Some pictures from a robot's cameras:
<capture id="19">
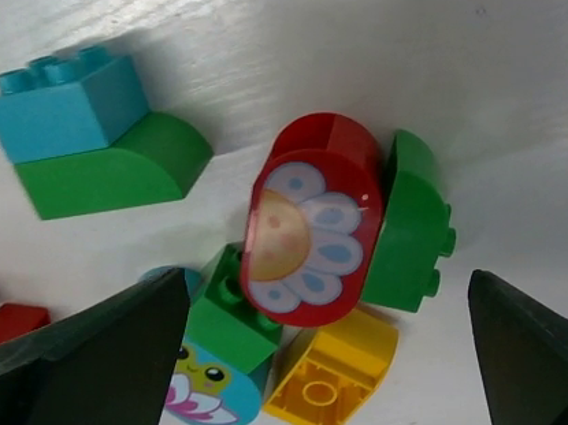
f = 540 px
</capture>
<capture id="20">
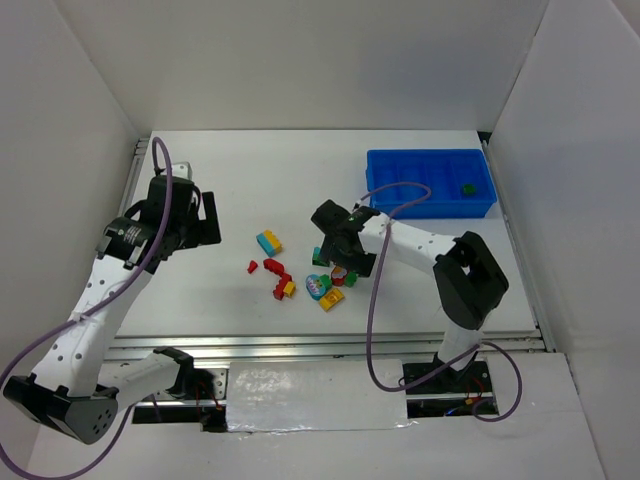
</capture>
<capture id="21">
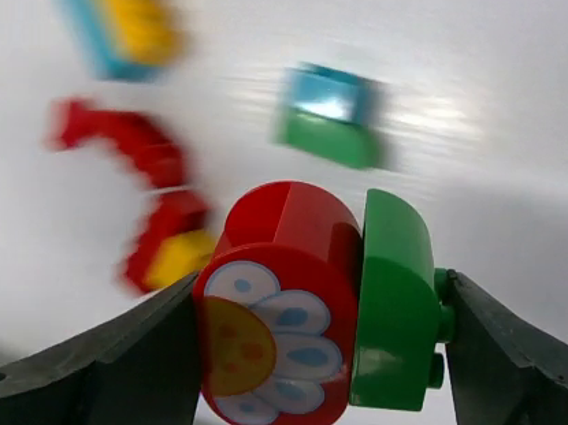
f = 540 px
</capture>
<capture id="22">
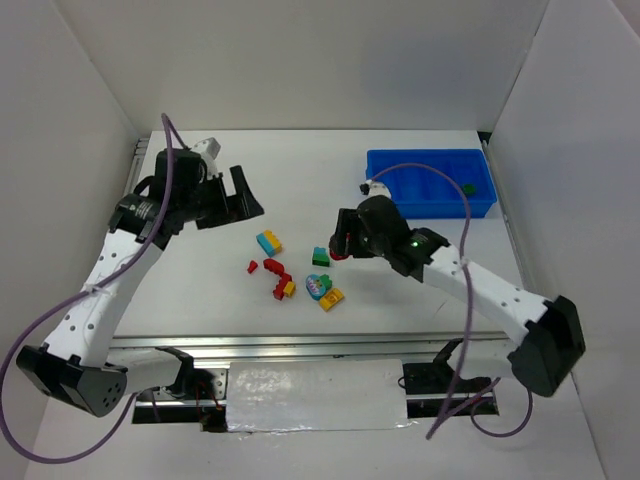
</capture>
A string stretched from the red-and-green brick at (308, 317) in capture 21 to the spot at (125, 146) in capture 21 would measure 0.234 m.
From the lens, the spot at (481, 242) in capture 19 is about 0.185 m away.
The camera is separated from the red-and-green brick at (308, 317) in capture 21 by 0.120 m.
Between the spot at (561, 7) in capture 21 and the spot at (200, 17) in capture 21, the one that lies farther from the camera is the spot at (200, 17) in capture 21.
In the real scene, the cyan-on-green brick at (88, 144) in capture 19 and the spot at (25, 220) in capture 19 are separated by 0.074 m, point to point.
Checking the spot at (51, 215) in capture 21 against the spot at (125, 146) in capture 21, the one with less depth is the spot at (125, 146) in capture 21.
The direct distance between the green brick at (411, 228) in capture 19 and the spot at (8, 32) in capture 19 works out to 0.139 m.
